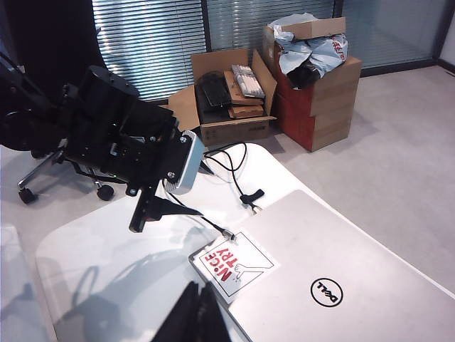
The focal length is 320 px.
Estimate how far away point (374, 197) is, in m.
1.516
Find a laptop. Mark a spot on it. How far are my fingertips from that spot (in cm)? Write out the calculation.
Where the fingertips would meet: pixel (201, 296), depth ≈ 9.6 cm
Laptop: pixel (325, 284), depth ≈ 42.3 cm
Forward = object depth − fingertip depth = 42.3 − 9.6 = 32.7 cm
Right of the fingertips ≈ 13.2 cm
Down from the fingertips ≈ 11.2 cm
Straight-line distance = √(forward² + right² + down²) = √(32.7² + 13.2² + 11.2²) = 37.0 cm
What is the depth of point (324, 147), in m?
1.847
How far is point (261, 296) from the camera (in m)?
0.417
